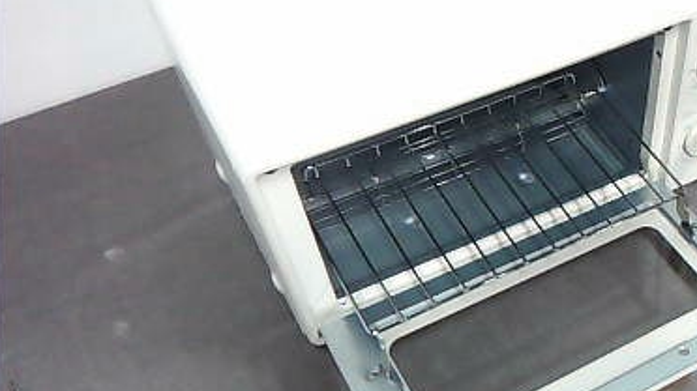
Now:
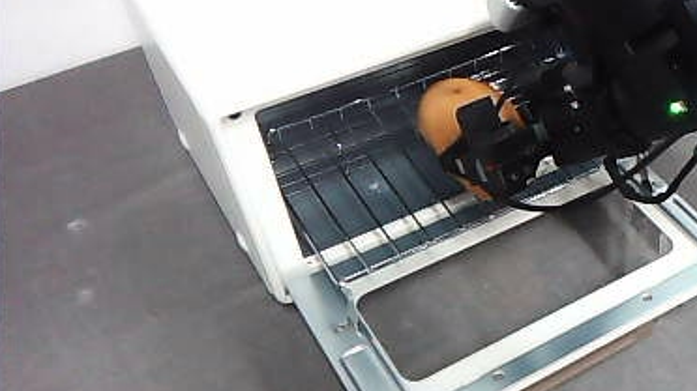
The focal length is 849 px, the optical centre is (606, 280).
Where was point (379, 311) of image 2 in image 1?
[411, 357]
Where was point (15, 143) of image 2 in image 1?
[54, 165]
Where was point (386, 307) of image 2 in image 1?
[418, 353]
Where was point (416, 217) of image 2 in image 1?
[448, 259]
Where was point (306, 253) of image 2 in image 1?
[338, 294]
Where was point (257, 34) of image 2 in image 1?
[294, 86]
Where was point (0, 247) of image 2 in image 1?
[38, 276]
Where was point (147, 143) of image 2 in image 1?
[184, 168]
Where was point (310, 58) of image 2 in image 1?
[347, 114]
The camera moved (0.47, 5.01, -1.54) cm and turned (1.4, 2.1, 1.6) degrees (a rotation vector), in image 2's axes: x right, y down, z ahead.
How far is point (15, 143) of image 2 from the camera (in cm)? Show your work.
In image 1: (54, 165)
Lens distortion: small
Corrected for the turn = (54, 165) rotated by (-1.4, -2.1, -1.6) degrees = (7, 200)
Disparity in y = 200 − 143 = 57 px
Pixels from centre = 200 − 280 = -80 px
Depth = (focal length × move down − pixels from centre × move ahead) / disparity = (849 × 5.01 − (-80) × (-1.54)) / 57 = (4253.49 − 123.2) / 57 = 4130.29 / 57 = 72.5 cm
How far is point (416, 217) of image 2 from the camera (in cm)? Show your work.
In image 1: (448, 259)
Lens distortion: small
Corrected for the turn = (448, 259) rotated by (-1.4, -2.1, -1.6) degrees = (415, 285)
Disparity in y = 285 − 217 = 68 px
Pixels from centre = 285 − 280 = 5 px
Depth = (focal length × move down − pixels from centre × move ahead) / disparity = (849 × 5.01 − 5 × (-1.54)) / 68 = (4253.49 − (-7.7)) / 68 = 4261.19 / 68 = 62.7 cm
